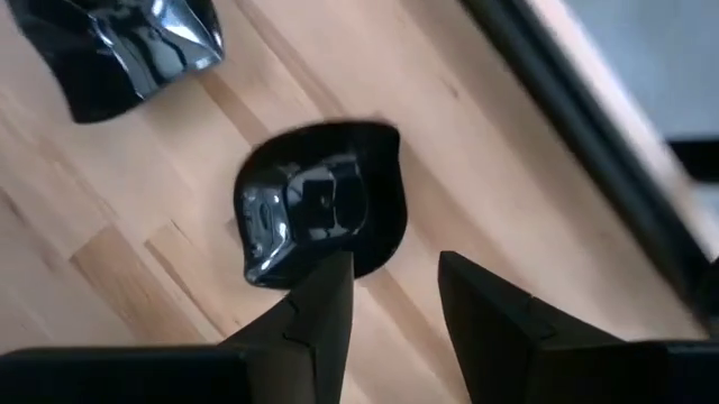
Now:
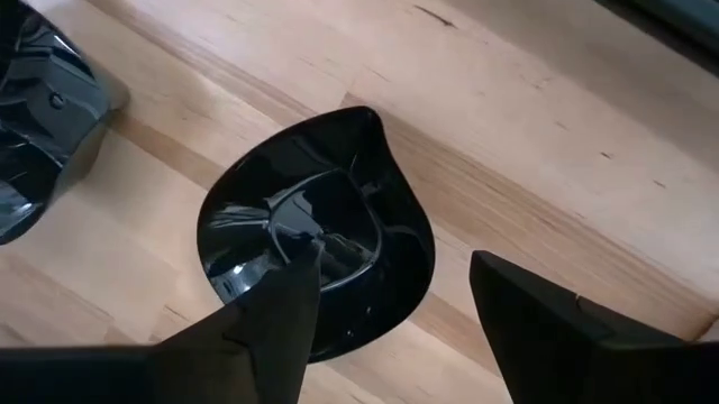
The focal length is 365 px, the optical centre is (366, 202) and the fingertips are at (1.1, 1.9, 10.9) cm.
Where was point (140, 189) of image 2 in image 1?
[193, 125]
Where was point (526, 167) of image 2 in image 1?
[476, 203]
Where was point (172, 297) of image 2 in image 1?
[180, 214]
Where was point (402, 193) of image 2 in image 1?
[396, 193]
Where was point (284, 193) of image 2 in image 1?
[310, 165]
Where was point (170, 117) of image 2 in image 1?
[240, 78]
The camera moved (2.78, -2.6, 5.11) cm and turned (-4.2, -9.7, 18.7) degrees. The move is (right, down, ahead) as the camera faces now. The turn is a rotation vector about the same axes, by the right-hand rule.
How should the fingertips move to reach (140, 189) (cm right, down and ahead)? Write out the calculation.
In image 1: (193, 125)
Lens distortion: small
With the camera's turn undone = (193, 125) rotated by (4.2, 9.7, -18.7) degrees = (243, 150)
Shift in x = 243 - 140 = 103 px
Pixels from centre = 243 - 366 = -123 px
Depth = (focal length * move right - pixels from centre * move ahead) / shift = (365 * 2.78 - (-123) * 5.11) / 103 = (1014.7 - (-628.53)) / 103 = 1643.23 / 103 = 16.0 cm
Right of the camera: about -10.1 cm
Down from the camera: about -0.6 cm
Offset = (right, down, depth) - fingertips = (-10.1, -0.6, 16.0) - (1.1, 1.9, 10.9) = (-11.2, -2.5, 5.1) cm
If I closed now, would that point be between the fingertips? no
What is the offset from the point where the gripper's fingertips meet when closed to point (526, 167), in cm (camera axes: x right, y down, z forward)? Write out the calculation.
In image 1: (476, 203)
Lens distortion: small
With the camera's turn undone = (476, 203) rotated by (4.2, 9.7, -18.7) degrees = (537, 127)
Shift in y = 127 - 167 = -40 px
Pixels from centre = 127 - 202 = -75 px
Depth = (focal length * move down - pixels from centre * move ahead) / shift = (365 * (-2.6) - (-75) * 5.11) / (-40) = (-949 - (-383.25)) / (-40) = -565.75 / (-40) = 14.1 cm
Right of the camera = (x - centre x) * depth / focal length = (526 - 366) * 14.1 / 365 = 6.2 cm
Down from the camera = (y - centre y) * depth / focal length = (167 - 202) * 14.1 / 365 = -1.4 cm
Offset = (right, down, depth) - fingertips = (6.2, -1.4, 14.1) - (1.1, 1.9, 10.9) = (5.1, -3.3, 3.2) cm
If I closed now, would that point be between the fingertips? no
